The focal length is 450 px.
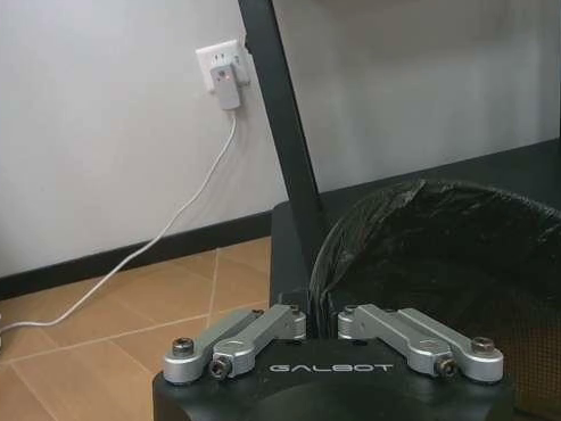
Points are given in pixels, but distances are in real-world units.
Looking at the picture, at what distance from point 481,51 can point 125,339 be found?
2.928 feet

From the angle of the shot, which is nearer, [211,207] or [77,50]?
[77,50]

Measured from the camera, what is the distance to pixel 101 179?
3.183 ft

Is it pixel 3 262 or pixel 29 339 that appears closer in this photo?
pixel 29 339

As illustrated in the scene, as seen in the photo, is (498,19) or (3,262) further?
(3,262)

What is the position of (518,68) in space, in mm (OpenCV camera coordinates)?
(489, -291, 890)

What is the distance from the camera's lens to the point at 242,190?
99.4cm

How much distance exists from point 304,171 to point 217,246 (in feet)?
1.502

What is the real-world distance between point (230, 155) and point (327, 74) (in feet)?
0.862

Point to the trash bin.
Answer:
[463, 249]

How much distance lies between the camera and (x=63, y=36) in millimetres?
833

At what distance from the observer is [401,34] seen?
0.852 metres

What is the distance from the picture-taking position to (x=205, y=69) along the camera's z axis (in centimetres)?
86.3

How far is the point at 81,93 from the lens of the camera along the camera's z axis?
0.883 metres

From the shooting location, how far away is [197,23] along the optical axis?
32.66 inches

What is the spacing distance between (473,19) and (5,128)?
0.959 meters

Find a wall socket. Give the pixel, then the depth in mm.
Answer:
(209, 57), 852 mm

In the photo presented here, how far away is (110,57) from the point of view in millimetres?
853

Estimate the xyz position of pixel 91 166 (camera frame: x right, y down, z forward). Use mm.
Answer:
(-401, -93, 955)
